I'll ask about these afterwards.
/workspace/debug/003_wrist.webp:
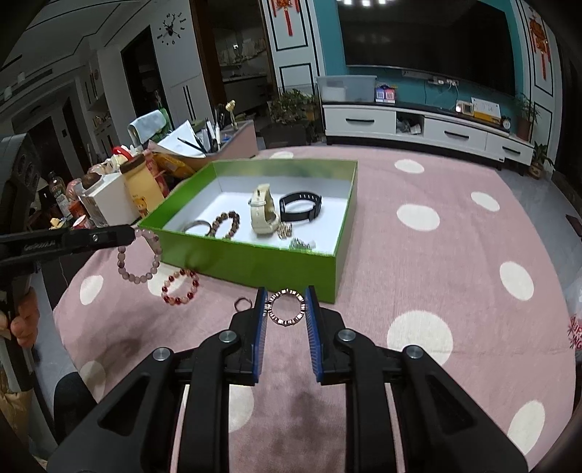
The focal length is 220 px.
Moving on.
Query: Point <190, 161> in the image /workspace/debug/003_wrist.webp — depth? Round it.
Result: 0.51m
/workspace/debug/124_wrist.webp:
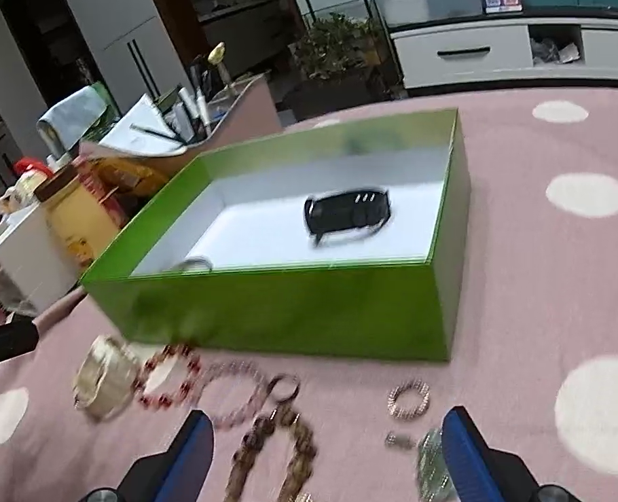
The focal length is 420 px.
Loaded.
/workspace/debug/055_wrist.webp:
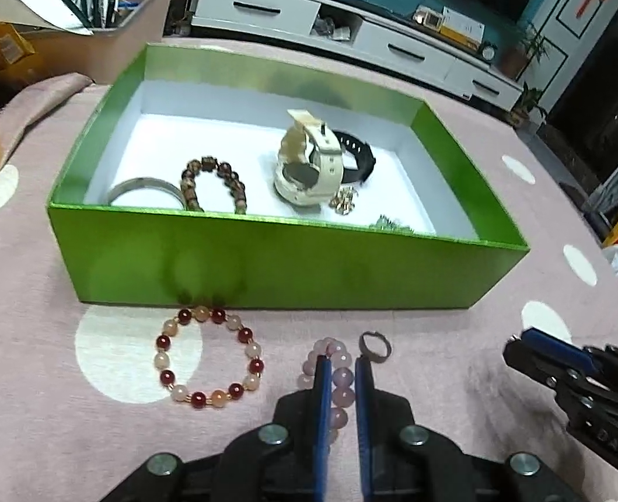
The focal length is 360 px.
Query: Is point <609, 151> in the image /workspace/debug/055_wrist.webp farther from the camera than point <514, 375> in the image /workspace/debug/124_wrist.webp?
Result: yes
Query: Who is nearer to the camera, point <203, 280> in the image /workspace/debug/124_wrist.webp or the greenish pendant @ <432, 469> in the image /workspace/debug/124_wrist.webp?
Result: the greenish pendant @ <432, 469> in the image /workspace/debug/124_wrist.webp
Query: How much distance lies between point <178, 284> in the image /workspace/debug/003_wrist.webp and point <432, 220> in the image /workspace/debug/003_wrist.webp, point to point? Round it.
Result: 0.39m
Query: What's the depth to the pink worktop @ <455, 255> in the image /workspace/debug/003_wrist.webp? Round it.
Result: 0.24m
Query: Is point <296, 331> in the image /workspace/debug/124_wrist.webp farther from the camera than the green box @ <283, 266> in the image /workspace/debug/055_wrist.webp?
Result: yes
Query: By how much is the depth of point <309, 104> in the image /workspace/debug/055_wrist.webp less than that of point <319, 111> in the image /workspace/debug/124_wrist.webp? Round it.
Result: 1.56m
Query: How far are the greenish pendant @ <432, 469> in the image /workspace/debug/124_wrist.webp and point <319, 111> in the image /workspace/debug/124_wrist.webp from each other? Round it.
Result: 1.88m
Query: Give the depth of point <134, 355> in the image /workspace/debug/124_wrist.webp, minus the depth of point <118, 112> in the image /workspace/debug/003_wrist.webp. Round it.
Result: -2.05m
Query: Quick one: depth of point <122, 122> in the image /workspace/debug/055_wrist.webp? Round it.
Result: 0.23m
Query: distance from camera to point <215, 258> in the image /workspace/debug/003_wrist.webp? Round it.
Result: 0.24m
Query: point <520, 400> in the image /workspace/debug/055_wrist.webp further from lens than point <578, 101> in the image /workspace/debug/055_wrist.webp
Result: no
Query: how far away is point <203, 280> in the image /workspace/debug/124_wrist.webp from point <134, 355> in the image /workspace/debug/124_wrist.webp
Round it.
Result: 0.14m
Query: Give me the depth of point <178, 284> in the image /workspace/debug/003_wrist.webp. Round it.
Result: 0.28m
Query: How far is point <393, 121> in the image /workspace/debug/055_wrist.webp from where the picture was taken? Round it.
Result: 0.35m
